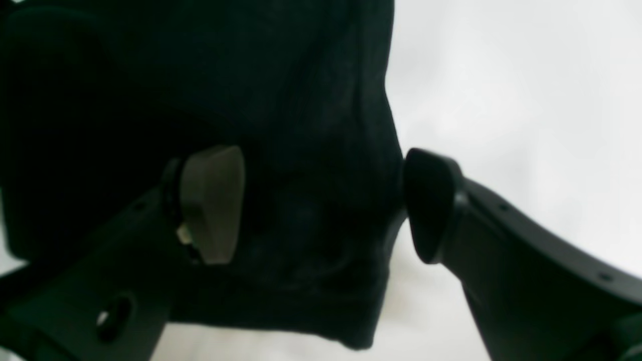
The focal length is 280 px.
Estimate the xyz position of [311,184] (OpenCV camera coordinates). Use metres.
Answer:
(-0.004, 0.001, 0.114)

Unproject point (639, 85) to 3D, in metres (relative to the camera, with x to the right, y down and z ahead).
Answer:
(0.175, -0.052, 0.147)

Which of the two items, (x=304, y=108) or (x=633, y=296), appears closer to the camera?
(x=633, y=296)

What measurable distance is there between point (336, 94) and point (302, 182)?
0.126 feet

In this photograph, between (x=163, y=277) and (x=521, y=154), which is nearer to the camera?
(x=163, y=277)

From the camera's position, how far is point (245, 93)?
0.110m

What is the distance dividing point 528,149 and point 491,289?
12.3 cm

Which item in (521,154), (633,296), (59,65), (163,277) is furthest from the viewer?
(521,154)

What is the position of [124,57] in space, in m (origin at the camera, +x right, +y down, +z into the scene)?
(-0.076, -0.048, 0.106)

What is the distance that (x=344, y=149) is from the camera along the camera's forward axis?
0.112m

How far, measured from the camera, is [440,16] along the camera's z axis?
15.5cm

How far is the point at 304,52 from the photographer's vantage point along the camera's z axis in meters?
0.110

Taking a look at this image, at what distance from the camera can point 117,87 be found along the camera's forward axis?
4.21 inches

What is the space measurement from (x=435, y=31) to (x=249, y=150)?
12.6cm

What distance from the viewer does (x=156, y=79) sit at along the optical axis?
4.22 inches

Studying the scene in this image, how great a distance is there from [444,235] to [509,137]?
0.367 ft

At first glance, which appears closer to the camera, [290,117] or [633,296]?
[633,296]

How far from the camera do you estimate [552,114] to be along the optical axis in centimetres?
15.1

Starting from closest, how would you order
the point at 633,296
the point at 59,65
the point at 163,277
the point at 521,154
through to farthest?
the point at 633,296 < the point at 163,277 < the point at 59,65 < the point at 521,154

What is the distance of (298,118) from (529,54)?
0.139 meters

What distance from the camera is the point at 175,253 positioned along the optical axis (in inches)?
2.90

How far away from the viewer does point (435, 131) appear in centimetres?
15.4
